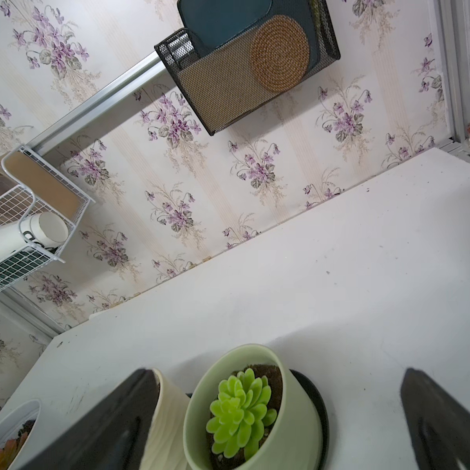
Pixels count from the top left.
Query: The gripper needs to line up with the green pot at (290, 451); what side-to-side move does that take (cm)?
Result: Right: 1.2 cm
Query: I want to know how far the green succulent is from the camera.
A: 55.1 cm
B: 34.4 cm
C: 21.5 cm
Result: C
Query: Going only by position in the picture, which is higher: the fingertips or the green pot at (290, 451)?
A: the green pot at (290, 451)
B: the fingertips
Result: B
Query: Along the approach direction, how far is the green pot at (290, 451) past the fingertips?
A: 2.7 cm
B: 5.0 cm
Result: B
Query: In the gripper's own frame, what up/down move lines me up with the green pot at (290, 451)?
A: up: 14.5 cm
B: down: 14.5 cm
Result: B
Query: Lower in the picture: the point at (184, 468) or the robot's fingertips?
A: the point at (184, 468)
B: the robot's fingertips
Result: A
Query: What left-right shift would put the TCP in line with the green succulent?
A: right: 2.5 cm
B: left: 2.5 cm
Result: B
